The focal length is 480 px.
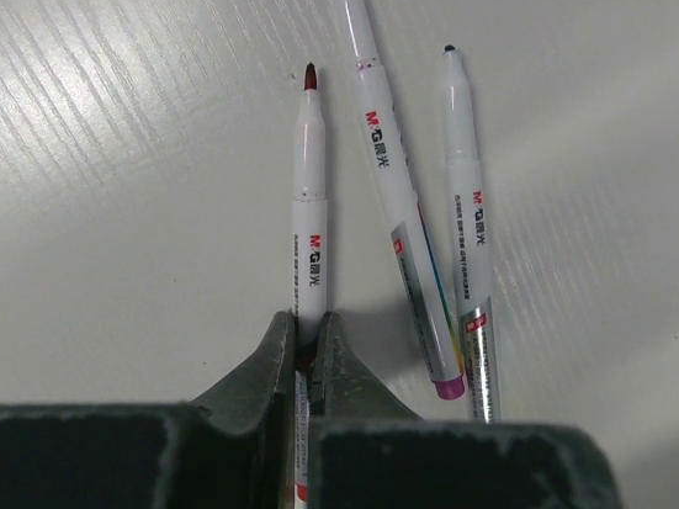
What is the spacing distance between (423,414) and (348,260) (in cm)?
5.8

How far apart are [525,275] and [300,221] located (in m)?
0.070

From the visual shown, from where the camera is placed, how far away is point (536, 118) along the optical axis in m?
0.135

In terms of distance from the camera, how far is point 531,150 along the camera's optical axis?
138mm

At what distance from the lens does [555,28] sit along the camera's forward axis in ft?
0.426

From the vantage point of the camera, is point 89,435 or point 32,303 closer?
point 89,435

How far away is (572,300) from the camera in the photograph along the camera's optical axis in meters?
0.149

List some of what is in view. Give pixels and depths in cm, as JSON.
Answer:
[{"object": "dark-tipped pen", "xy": [467, 238], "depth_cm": 13.7}, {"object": "red-tipped pen", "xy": [309, 202], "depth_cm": 13.4}]

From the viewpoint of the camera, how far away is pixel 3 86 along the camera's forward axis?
13.2 centimetres

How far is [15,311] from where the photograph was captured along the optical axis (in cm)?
14.8

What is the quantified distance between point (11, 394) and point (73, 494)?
15.8 centimetres

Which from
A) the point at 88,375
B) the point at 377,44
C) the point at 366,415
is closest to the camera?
the point at 366,415

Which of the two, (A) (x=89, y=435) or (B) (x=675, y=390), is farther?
(B) (x=675, y=390)

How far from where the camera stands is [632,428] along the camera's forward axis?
160 millimetres

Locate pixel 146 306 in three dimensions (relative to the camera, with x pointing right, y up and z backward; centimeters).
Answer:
(-6.0, -1.6, -14.8)

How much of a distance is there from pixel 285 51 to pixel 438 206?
0.060m

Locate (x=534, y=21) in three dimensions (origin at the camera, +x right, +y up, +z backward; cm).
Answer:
(5.2, 6.2, -12.9)

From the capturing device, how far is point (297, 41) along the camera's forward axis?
0.426ft
